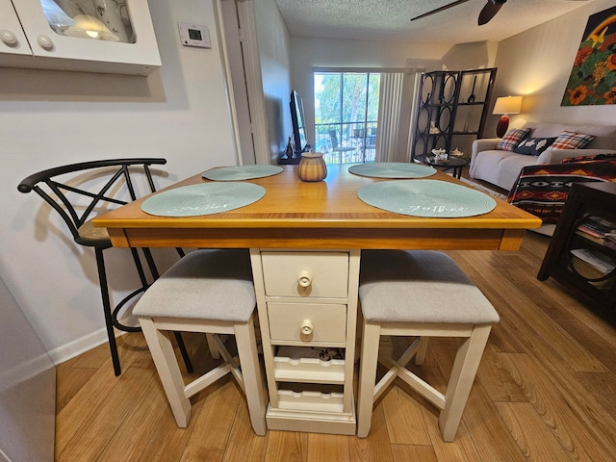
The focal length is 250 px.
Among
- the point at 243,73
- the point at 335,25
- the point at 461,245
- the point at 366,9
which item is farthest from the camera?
the point at 335,25

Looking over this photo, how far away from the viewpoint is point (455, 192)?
732 mm

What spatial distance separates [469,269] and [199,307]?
1901 millimetres

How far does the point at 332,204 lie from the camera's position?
672mm

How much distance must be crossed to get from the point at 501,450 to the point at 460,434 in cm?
12

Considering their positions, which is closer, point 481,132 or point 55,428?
point 55,428

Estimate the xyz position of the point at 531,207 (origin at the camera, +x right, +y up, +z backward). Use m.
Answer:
(1.88, 0.20, -2.13)

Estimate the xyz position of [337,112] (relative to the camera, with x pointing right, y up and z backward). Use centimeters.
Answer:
(56, 227, -484)

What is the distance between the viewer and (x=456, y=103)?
446 cm

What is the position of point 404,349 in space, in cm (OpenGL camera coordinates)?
(48, -59, -126)

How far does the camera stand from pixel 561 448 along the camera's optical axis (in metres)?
0.86

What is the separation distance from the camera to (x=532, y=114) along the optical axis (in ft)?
13.6

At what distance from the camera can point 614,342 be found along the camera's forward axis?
1.24 m

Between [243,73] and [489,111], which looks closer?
[243,73]

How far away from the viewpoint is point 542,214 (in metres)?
2.09

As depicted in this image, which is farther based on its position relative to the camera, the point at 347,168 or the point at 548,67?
the point at 548,67

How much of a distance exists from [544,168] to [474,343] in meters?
2.06

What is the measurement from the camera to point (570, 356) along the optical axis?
3.87ft

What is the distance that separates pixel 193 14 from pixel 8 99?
809 millimetres

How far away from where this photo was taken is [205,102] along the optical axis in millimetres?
1302

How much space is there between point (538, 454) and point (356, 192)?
1.07 meters

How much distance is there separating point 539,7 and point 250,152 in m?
4.21

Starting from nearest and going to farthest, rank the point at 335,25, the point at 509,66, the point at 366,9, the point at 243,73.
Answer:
the point at 243,73, the point at 366,9, the point at 335,25, the point at 509,66
